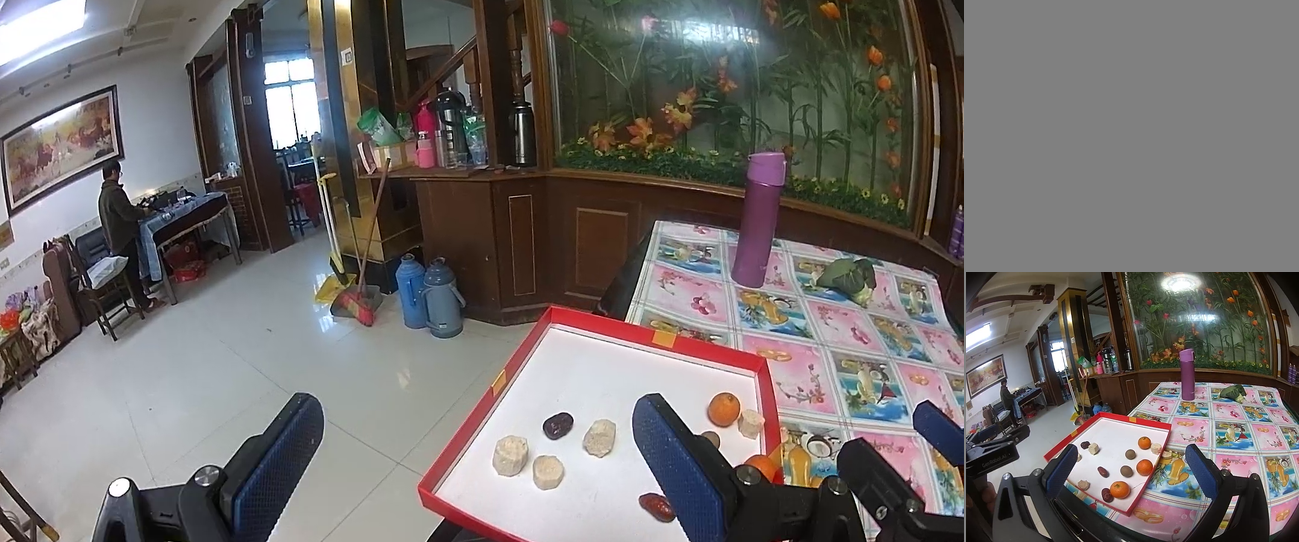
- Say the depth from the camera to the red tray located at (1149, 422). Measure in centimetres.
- 37.8 cm.
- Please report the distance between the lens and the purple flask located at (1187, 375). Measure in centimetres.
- 48.4 cm.
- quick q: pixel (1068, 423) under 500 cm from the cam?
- Yes.
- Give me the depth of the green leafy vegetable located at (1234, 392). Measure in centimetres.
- 42.6 cm.
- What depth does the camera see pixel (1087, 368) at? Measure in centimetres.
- 188.4 cm.
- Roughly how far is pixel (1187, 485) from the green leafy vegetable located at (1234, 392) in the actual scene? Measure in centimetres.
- 47.4 cm.
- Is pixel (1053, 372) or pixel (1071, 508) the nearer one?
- Pixel (1071, 508).
